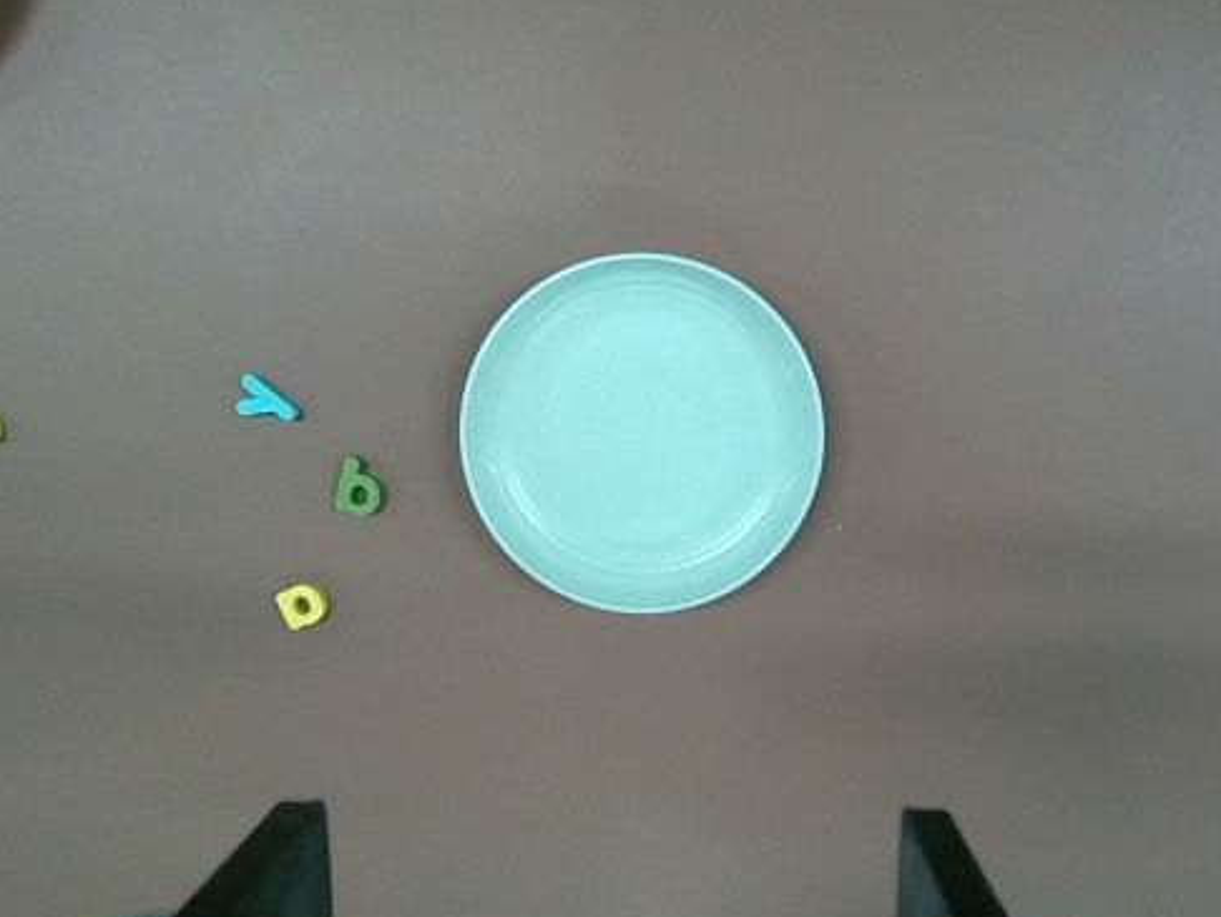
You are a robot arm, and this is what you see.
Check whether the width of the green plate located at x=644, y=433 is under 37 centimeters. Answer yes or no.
yes
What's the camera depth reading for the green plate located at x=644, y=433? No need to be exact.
about 55 centimeters
